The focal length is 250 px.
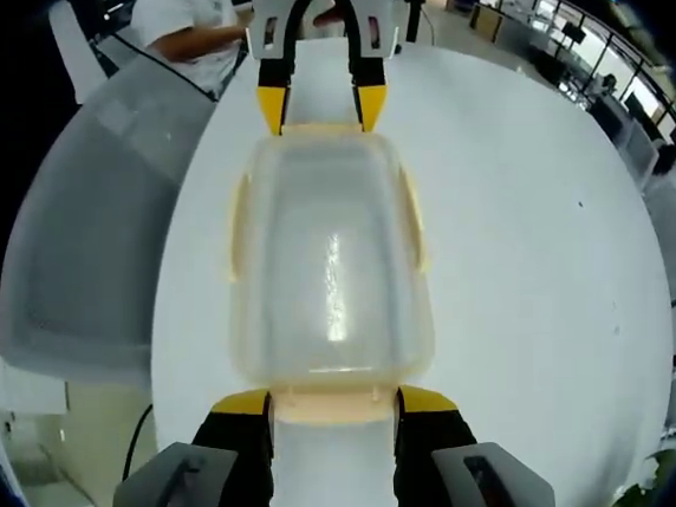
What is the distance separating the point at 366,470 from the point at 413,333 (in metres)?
0.128

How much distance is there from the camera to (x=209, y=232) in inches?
9.34

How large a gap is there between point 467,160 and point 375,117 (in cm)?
17.2

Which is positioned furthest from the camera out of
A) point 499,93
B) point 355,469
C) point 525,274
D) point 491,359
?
point 499,93

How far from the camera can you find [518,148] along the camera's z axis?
297 millimetres

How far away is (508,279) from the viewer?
0.706 ft

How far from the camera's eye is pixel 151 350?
0.189 metres

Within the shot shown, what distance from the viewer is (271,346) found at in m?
0.168

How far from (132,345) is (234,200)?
0.196 m

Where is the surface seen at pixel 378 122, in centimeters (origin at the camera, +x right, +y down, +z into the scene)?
(5.4, -17.5, 29.8)

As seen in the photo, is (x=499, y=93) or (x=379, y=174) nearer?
(x=379, y=174)

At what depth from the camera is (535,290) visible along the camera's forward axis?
0.210 metres

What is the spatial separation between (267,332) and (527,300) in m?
0.255

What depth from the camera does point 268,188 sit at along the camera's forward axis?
0.731ft

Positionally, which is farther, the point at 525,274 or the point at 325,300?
the point at 525,274

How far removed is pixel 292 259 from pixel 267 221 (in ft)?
0.141

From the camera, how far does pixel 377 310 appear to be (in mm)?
179

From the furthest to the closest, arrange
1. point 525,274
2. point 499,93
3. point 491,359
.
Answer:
point 499,93 → point 525,274 → point 491,359

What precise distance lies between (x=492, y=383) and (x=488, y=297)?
84 mm

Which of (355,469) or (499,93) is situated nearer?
(355,469)

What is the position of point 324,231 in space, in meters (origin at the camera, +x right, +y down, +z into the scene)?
(-0.011, -0.019, 0.206)

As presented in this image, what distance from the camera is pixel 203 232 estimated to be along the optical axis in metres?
0.237

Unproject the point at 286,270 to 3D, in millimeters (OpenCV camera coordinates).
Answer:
(-40, 13, 192)
